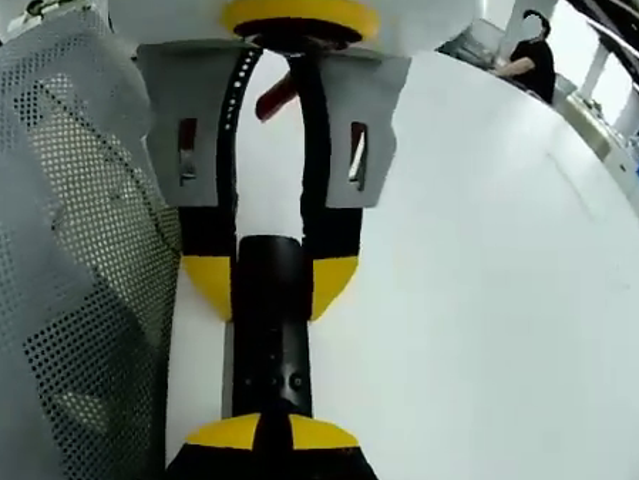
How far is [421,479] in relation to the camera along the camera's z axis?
114 mm

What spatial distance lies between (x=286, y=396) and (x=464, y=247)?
0.575 feet

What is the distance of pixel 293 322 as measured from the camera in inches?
5.66

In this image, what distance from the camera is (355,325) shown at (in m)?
0.162

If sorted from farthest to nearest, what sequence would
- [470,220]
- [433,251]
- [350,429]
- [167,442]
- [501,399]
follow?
[470,220] → [433,251] → [501,399] → [350,429] → [167,442]

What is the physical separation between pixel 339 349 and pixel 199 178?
11.0 centimetres

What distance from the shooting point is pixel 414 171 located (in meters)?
0.262

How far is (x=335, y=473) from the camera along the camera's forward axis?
5.7 centimetres

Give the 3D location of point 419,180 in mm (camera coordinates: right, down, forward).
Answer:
(91, -54, 256)

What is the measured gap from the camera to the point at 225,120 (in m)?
0.093

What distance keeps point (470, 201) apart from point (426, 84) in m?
0.297

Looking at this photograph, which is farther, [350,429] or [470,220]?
[470,220]

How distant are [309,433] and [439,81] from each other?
584 millimetres

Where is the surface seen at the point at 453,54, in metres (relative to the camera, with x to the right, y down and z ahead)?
(1.140, -1.496, 1.911)

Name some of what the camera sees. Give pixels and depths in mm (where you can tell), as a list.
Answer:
- person [540, 69]
- remote [272, 349]: 131 mm

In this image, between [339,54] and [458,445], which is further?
[458,445]

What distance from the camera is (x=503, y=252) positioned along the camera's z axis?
0.226 meters

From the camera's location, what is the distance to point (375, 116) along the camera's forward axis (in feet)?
0.324
